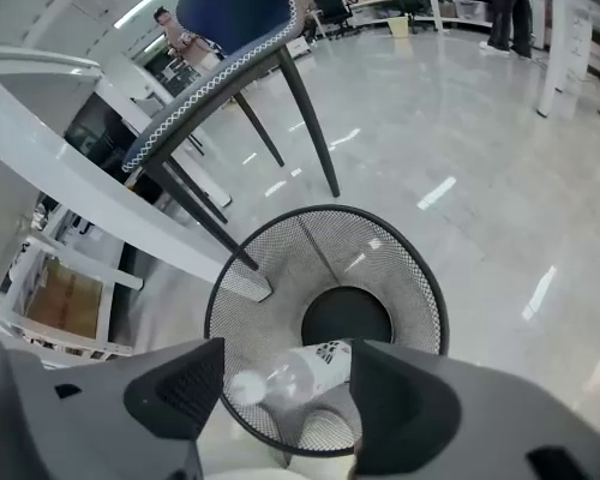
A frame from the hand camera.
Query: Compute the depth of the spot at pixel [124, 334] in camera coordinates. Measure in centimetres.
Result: 69.1 centimetres.
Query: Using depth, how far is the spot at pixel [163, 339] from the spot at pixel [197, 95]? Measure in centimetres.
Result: 83.9 centimetres.
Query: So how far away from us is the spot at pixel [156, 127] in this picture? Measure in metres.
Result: 0.190 metres.
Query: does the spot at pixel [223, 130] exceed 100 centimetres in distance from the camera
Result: Yes.
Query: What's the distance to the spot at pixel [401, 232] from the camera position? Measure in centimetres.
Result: 41.3 centimetres.
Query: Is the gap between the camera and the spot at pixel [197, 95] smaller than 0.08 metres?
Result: No.
